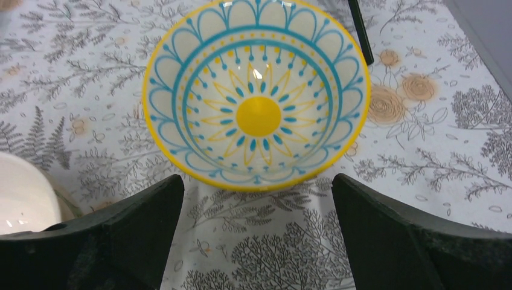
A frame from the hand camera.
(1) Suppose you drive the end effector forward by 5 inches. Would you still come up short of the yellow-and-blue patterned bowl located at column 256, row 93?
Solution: no
